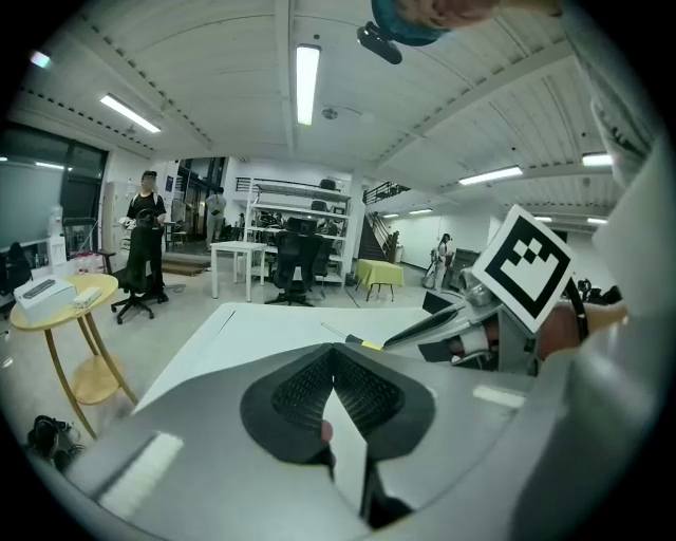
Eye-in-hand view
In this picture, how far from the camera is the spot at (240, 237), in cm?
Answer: The camera is 460.9 cm from the spot at (240, 237).
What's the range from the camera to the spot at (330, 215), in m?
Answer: About 2.888 m.
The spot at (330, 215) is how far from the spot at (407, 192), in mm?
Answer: Straight line: 3729 mm.
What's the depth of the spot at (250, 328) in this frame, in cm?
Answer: Its depth is about 30.8 cm.
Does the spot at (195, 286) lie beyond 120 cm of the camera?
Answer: Yes
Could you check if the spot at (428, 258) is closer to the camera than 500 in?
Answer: Yes
